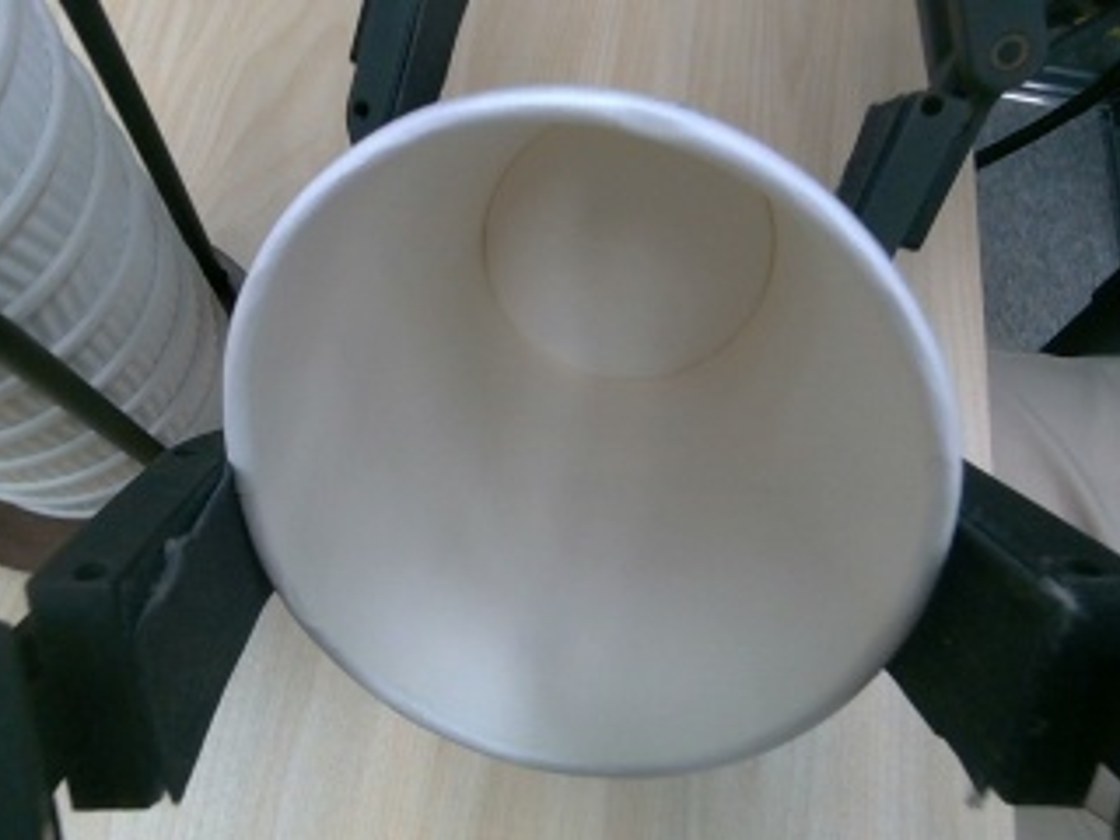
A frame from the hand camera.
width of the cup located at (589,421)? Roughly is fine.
Something like 7 centimetres.
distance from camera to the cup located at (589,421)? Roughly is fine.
Maybe 13 centimetres.
